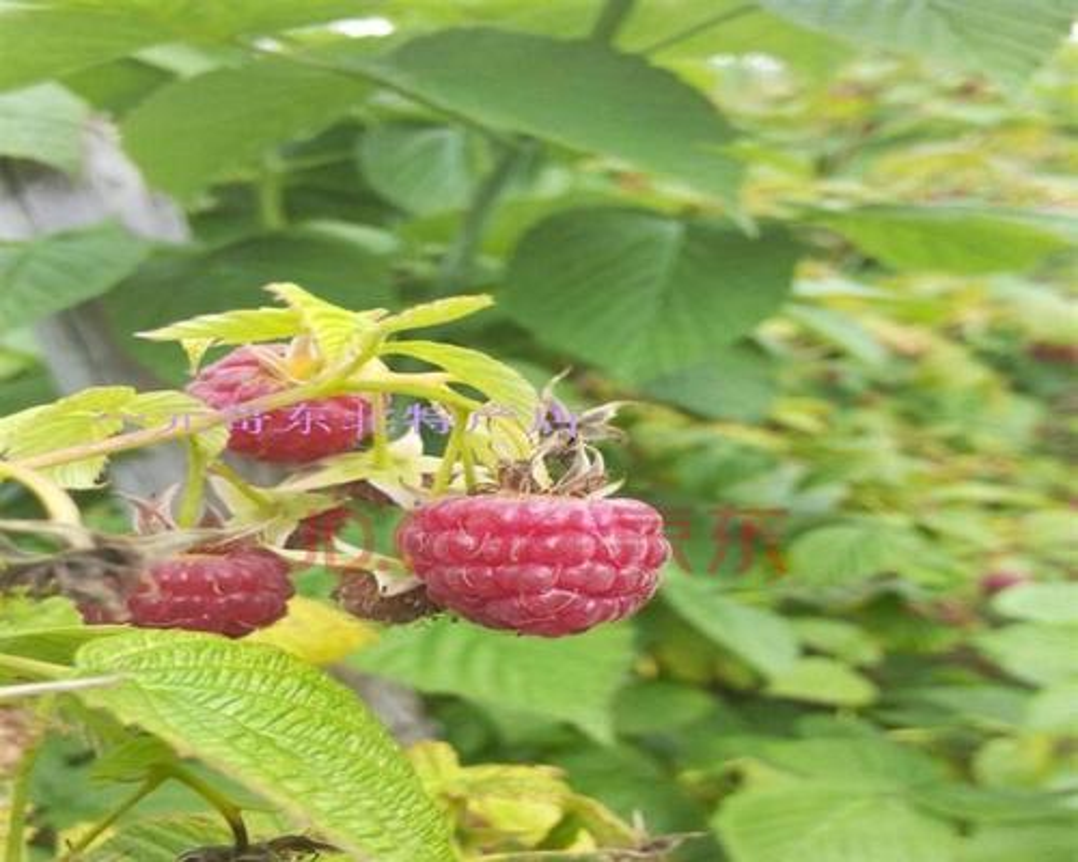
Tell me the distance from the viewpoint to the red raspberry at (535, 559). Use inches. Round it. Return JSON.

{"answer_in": 8}

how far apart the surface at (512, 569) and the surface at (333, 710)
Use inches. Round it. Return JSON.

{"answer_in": 1}

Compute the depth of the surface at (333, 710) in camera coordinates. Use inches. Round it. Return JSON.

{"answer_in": 7}

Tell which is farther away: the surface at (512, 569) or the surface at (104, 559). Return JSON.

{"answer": "surface at (512, 569)"}

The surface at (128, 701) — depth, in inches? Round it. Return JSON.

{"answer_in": 7}

